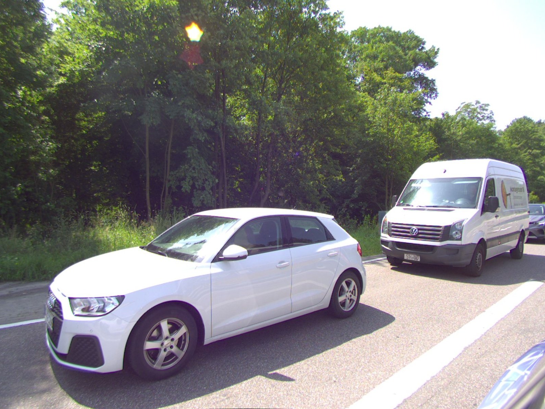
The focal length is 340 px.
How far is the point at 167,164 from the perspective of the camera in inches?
538

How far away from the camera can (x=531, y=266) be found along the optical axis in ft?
28.1

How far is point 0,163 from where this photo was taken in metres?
9.66

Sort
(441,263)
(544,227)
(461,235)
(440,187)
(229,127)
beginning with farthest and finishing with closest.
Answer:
(544,227)
(229,127)
(440,187)
(441,263)
(461,235)

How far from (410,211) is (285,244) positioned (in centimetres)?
412

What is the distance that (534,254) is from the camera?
34.9 feet

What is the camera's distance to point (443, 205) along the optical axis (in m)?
7.70

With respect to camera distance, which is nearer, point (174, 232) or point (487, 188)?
point (174, 232)

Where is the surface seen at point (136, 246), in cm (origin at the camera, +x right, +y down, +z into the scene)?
(-163, 48, 394)

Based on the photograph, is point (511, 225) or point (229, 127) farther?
point (229, 127)

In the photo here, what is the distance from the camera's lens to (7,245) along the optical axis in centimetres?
751

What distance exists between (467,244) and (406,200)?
187cm

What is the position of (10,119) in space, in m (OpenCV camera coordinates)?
(-8.29, -2.58, 10.07)

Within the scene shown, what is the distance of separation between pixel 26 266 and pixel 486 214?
9.45 meters

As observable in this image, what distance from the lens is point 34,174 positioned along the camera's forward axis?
11287 millimetres

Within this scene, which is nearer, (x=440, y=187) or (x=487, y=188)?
(x=487, y=188)

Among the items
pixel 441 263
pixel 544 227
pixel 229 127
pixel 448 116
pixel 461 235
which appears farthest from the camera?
pixel 448 116

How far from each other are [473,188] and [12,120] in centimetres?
1272

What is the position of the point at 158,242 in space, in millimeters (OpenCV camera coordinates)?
(-1498, 477, 4329)

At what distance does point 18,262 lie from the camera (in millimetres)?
6375

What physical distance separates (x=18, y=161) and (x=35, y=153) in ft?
2.78

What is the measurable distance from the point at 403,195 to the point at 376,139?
83.0ft

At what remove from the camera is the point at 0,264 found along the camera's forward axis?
6071 mm
